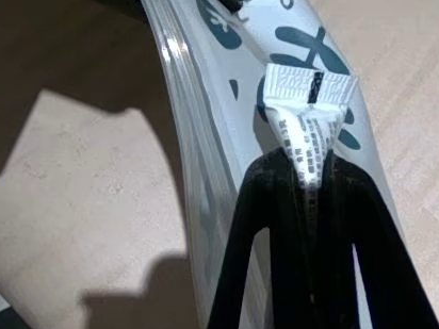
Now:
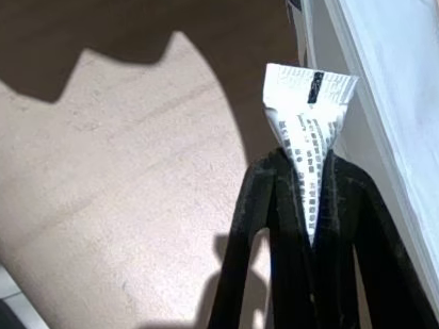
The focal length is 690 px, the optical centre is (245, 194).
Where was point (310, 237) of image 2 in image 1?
on the gripper
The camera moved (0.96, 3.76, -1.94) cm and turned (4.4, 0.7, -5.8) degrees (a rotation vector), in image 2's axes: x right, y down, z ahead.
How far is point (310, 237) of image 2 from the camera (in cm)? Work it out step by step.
Same point in image 1: it moves with the camera, so can't triangulate
Depth by eye: about 10.6 cm
